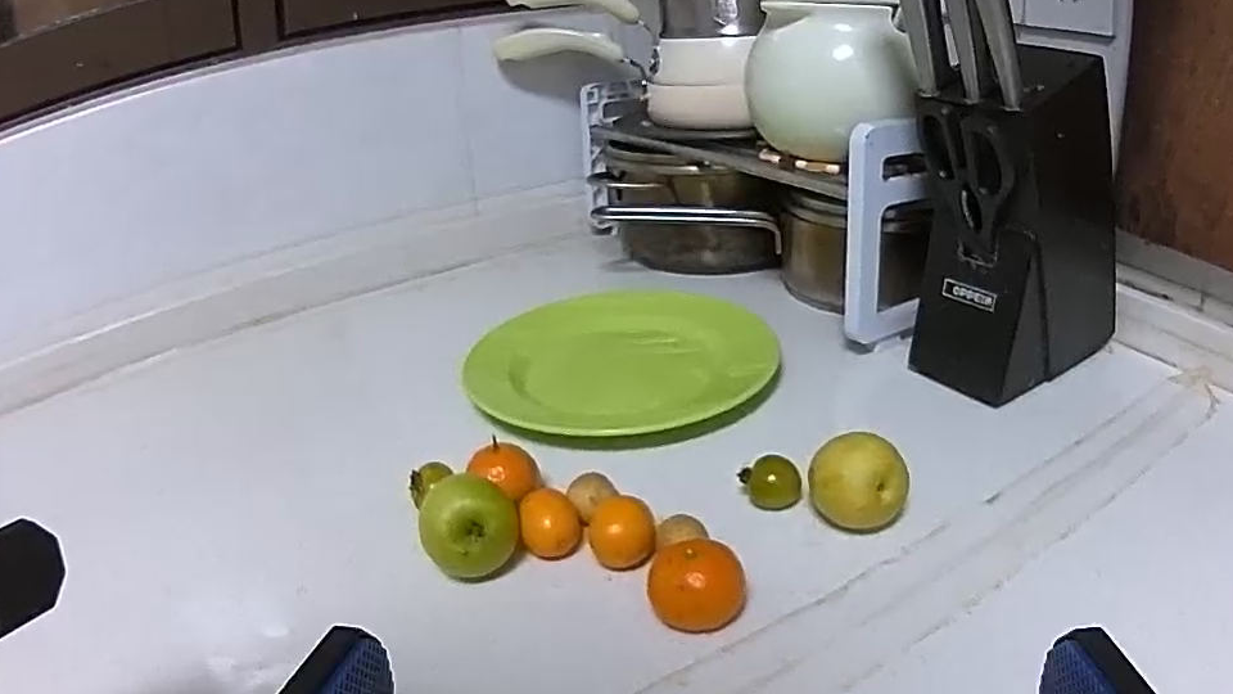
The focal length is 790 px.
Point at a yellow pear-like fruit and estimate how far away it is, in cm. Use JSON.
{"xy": [858, 481], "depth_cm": 38.2}
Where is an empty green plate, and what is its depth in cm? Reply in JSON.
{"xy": [620, 366], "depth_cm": 56.7}
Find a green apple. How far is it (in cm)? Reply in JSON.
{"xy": [469, 524], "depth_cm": 35.8}
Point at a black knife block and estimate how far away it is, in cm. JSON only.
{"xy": [1012, 270], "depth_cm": 47.6}
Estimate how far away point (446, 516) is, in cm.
35.6
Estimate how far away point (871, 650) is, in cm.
32.9
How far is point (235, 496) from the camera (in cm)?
43.3
